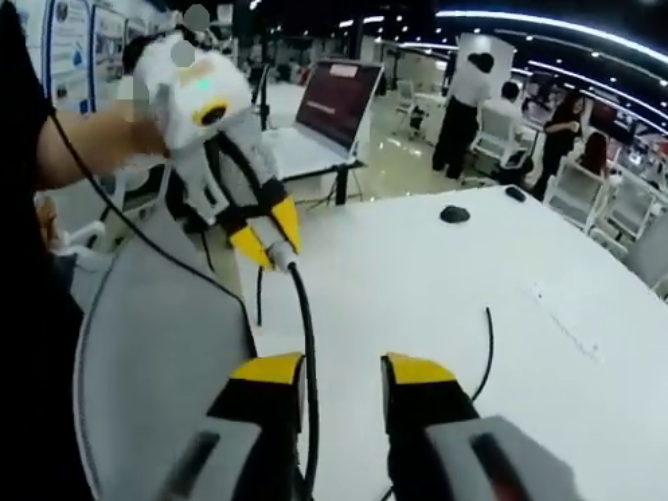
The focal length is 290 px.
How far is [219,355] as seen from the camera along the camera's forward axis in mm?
340

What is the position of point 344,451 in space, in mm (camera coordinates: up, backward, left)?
(-261, -298, -10)

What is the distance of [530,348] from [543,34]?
5275mm

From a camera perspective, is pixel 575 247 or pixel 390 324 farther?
pixel 575 247

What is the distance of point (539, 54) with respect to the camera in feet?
10.677

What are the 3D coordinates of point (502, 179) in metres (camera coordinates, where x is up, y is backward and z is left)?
(0.739, -2.576, -1.789)

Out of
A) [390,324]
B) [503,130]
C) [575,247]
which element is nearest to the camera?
[390,324]

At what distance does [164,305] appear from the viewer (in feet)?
0.912

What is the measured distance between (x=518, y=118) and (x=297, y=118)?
7.681 feet

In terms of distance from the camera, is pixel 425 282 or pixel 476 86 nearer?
pixel 425 282

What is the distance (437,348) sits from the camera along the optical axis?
43.5 centimetres

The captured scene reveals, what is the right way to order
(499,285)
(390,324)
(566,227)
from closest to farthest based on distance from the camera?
(390,324)
(499,285)
(566,227)

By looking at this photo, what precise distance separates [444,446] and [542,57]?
6.233 m

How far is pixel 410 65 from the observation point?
453.4 centimetres

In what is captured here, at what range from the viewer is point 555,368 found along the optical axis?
1.222 feet

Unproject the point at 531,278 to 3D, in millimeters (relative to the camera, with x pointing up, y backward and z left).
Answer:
(-79, -579, -488)

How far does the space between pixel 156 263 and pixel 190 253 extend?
0.086 metres

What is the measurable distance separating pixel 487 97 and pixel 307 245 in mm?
3030

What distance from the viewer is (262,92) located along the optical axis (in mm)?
1356

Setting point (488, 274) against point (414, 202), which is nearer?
point (488, 274)

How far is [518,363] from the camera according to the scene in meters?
0.397

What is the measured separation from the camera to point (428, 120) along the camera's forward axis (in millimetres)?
3825

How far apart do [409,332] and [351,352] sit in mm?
109
